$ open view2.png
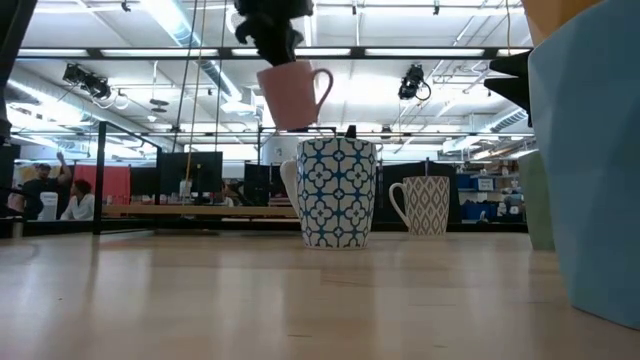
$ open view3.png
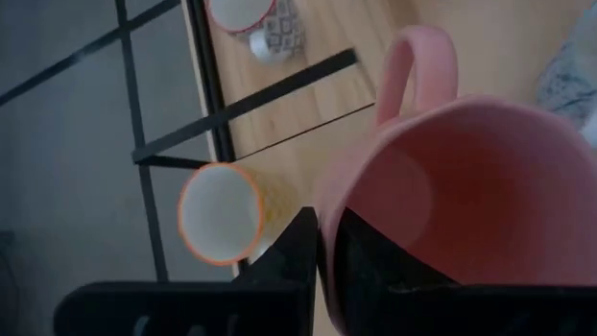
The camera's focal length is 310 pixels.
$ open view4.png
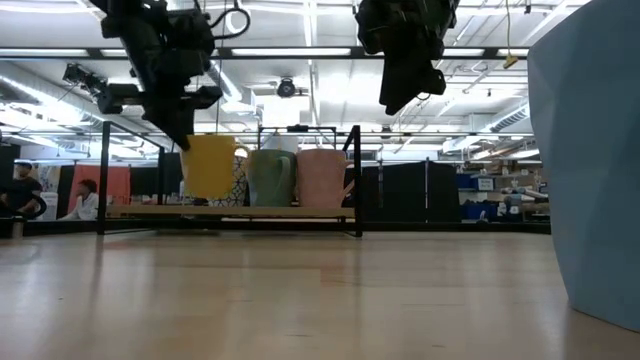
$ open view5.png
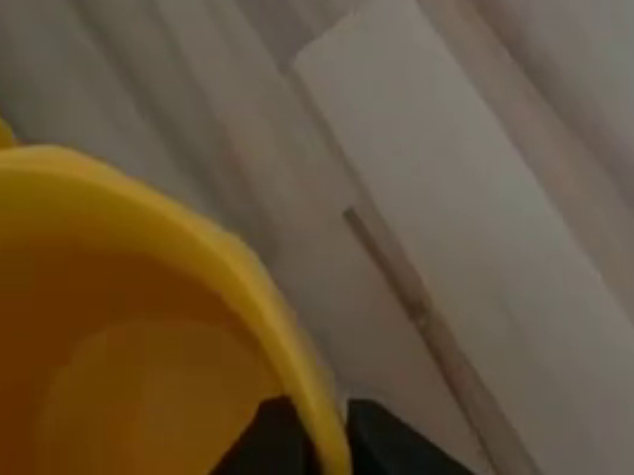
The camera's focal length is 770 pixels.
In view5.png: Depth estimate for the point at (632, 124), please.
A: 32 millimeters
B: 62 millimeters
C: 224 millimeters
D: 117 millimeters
C

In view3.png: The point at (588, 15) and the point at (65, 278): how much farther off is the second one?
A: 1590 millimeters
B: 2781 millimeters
A

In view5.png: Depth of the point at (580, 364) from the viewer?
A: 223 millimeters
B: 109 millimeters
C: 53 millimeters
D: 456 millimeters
A

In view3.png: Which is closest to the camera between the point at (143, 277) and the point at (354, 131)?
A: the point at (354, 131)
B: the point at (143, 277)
A

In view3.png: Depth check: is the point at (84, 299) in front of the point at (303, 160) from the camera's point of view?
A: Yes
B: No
A

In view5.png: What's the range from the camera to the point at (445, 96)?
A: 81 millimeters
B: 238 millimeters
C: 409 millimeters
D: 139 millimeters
B

